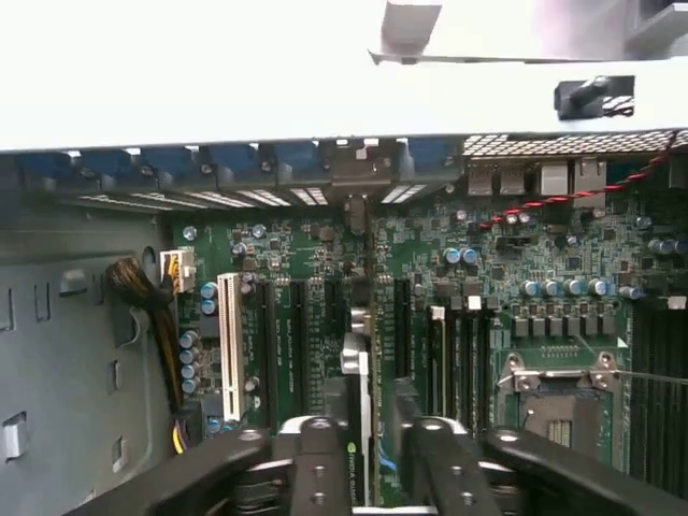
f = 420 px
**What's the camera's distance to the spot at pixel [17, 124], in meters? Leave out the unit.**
0.101

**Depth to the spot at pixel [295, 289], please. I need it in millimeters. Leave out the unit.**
251

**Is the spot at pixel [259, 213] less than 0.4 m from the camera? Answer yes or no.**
yes

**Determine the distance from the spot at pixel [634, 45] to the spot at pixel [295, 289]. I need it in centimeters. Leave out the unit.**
25.5

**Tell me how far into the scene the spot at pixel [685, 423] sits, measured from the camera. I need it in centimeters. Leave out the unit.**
25.5

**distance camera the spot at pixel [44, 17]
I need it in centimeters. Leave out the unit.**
26.3

